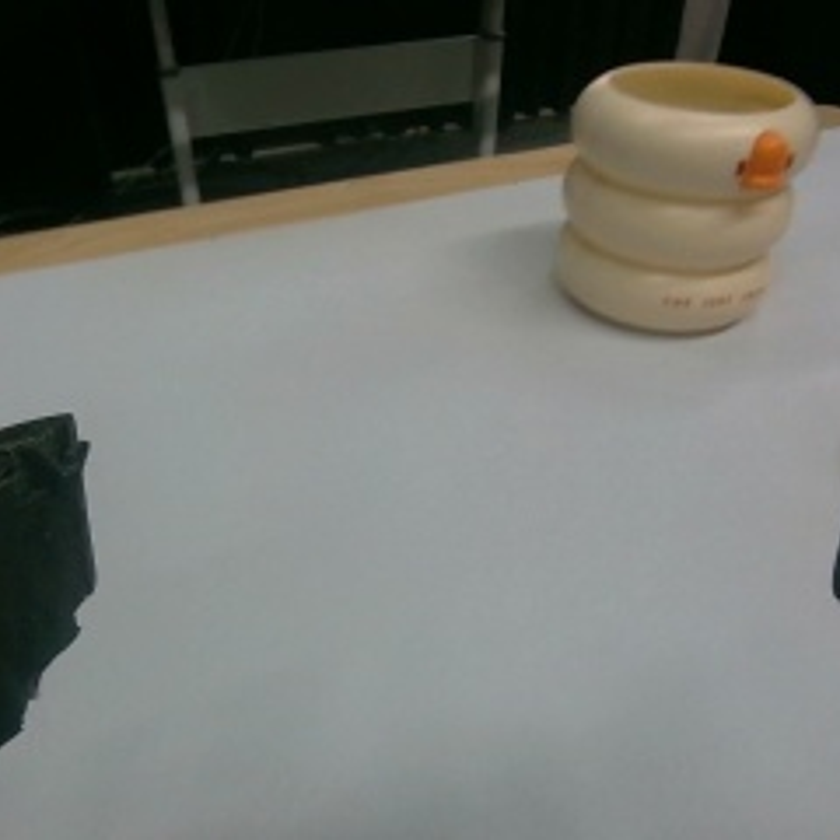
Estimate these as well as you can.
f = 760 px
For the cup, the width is 97 millimetres.
